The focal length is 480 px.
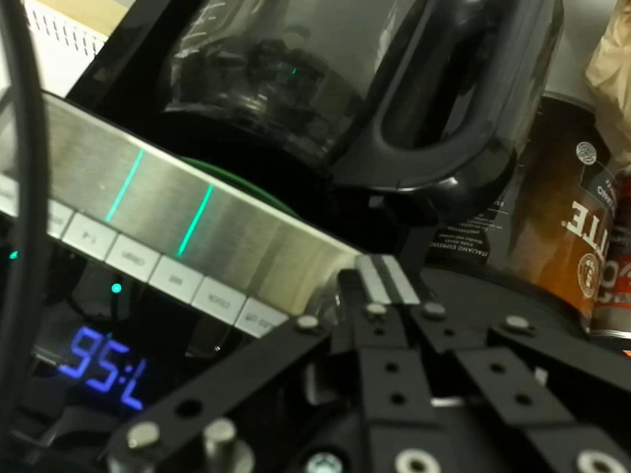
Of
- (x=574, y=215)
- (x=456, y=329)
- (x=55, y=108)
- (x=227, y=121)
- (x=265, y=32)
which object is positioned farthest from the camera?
(x=574, y=215)

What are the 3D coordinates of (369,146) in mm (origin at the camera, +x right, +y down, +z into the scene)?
(22, -38, 205)

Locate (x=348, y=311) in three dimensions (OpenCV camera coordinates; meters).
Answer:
(0.009, 0.022, 0.142)

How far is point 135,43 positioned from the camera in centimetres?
25.0

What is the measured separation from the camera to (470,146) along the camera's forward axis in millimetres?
179

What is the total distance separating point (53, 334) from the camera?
0.488ft

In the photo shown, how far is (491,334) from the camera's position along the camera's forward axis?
128 mm

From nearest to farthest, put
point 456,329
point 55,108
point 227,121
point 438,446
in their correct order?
1. point 438,446
2. point 456,329
3. point 55,108
4. point 227,121

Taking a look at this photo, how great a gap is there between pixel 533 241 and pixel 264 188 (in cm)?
20.6

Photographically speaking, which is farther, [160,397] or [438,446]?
[160,397]

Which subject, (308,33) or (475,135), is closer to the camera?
(475,135)

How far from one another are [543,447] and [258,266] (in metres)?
0.105

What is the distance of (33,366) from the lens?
0.146 meters

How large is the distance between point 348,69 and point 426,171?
74mm

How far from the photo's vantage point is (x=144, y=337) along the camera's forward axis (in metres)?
0.154

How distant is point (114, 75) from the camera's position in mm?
242

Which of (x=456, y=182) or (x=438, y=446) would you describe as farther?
(x=456, y=182)

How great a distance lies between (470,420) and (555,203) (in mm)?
289

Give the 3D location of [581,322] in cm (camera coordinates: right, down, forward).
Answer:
(17.6, 5.8, 33.2)

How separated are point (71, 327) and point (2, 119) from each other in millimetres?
84

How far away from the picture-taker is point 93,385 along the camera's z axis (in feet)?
0.485

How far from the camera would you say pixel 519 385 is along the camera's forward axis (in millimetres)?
95

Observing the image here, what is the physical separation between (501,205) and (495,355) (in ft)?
0.858
